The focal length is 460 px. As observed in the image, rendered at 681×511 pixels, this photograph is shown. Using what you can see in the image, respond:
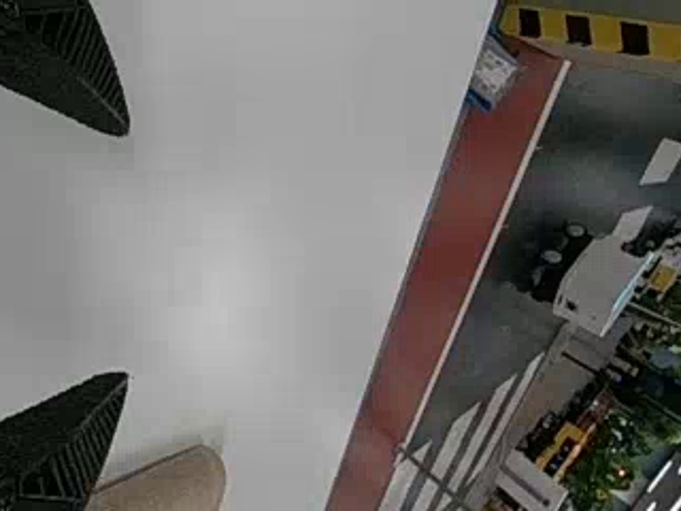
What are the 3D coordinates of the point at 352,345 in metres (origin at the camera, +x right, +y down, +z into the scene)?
(0.011, 0.093, 0.478)

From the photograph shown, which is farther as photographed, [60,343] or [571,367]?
[571,367]

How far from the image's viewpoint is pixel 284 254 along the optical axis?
0.339 metres

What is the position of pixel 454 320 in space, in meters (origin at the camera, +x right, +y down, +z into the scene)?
(0.748, 0.431, 3.105)

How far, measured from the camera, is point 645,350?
8.565 m

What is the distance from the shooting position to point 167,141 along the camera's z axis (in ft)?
0.763

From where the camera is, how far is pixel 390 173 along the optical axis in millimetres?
389

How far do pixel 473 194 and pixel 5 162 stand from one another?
2442 millimetres

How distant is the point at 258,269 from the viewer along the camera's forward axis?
0.326 meters

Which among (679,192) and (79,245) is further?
(679,192)

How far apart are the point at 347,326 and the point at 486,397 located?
15.644 feet

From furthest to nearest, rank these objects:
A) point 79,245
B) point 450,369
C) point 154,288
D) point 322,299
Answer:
point 450,369, point 322,299, point 154,288, point 79,245

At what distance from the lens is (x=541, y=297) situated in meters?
4.082

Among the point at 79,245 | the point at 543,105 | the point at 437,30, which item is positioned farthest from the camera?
the point at 543,105

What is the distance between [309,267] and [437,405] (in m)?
3.596

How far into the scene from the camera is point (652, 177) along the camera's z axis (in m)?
5.906

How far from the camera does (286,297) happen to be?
0.364 meters

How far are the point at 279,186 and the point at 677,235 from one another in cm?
1115.3

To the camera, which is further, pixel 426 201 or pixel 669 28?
pixel 669 28

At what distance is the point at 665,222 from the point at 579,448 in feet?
13.479

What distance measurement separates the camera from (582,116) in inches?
125.74

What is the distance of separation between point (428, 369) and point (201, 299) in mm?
3049

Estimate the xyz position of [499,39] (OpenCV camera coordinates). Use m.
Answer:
(0.667, -0.914, 1.975)
